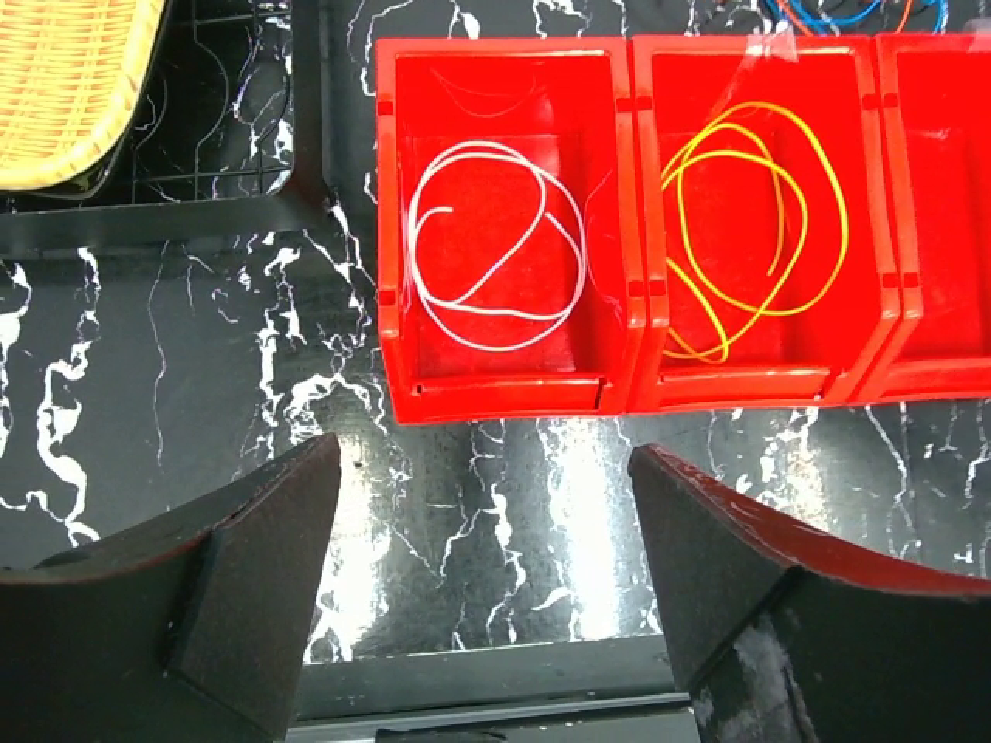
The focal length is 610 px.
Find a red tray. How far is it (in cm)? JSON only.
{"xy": [548, 99], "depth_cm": 31.6}
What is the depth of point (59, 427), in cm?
33.2
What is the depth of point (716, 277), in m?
0.35
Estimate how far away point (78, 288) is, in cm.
34.0
